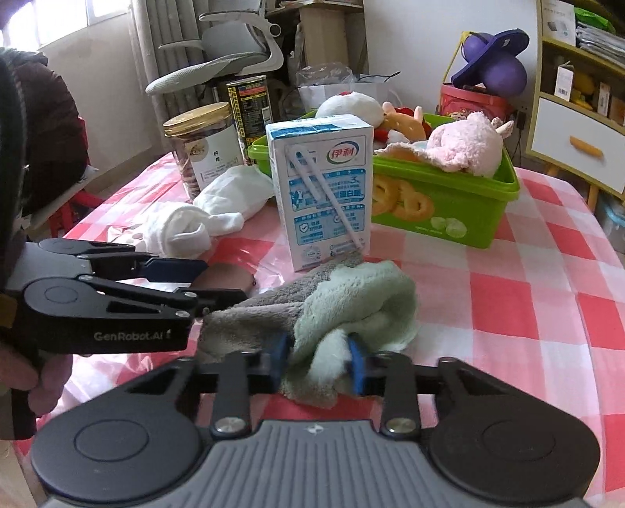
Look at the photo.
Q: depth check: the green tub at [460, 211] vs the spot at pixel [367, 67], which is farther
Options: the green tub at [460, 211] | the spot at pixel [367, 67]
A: the spot at pixel [367, 67]
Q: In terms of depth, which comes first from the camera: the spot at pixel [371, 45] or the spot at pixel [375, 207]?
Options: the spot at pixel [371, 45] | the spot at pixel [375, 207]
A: the spot at pixel [375, 207]
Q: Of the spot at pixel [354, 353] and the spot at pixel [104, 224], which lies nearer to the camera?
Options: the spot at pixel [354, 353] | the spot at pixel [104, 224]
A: the spot at pixel [354, 353]
